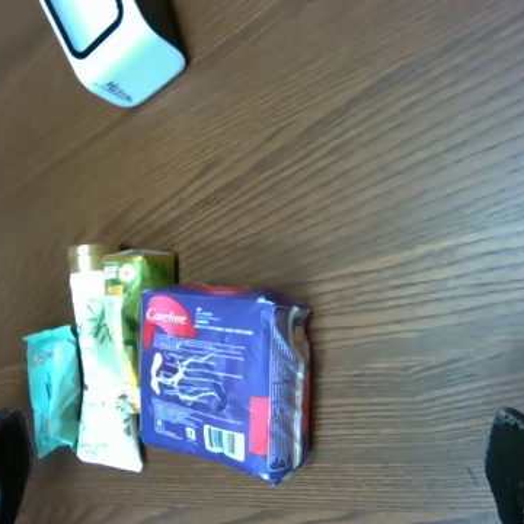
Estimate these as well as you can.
Relative to the white scanner, which way, left or right in the camera view, is the gripper's sideways misalignment? right
Switching this landscape shot to portrait by rotating it 90 degrees to the left, is the white scanner above or below the packet located at x=223, y=334? below
Suppose a haze effect is added that grows stronger toward the bottom of the picture; which of the white scanner or the packet located at x=223, y=334 looks hazier? the packet
